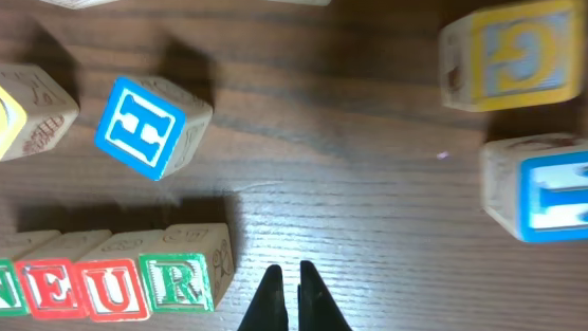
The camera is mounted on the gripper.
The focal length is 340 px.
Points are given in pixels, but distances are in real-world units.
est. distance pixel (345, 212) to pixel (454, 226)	47mm
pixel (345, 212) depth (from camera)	156mm
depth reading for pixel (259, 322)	64mm
